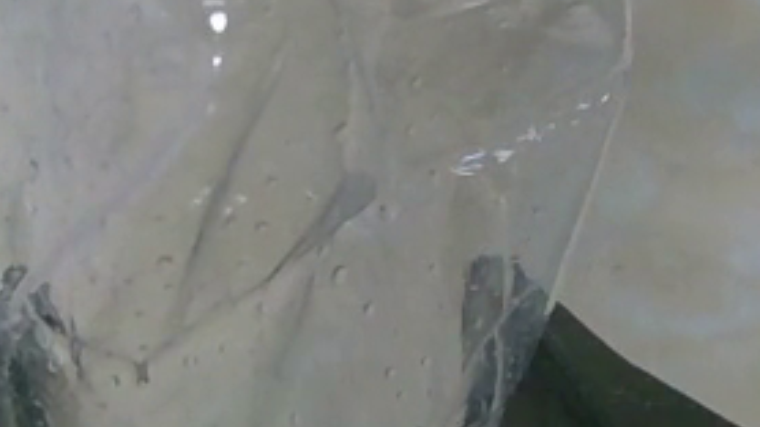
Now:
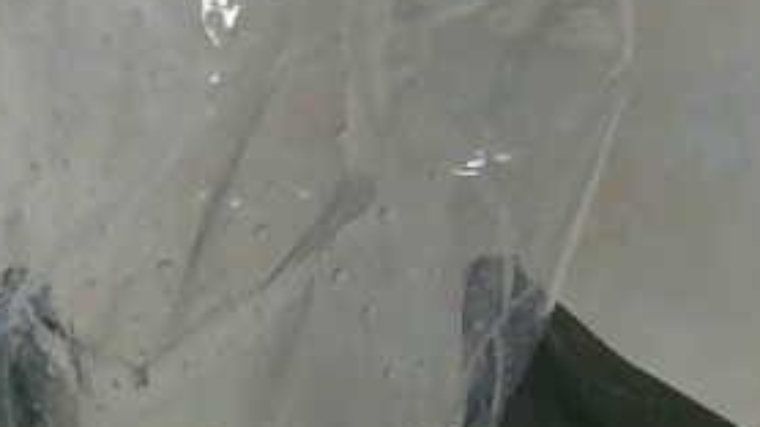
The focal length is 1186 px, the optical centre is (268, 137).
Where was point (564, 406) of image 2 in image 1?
on the gripper
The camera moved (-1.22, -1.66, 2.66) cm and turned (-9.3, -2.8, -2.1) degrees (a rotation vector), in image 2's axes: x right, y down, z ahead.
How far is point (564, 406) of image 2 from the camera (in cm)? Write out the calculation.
Match in image 1: it moves with the camera, so can't triangulate
Depth ~ 10.7 cm
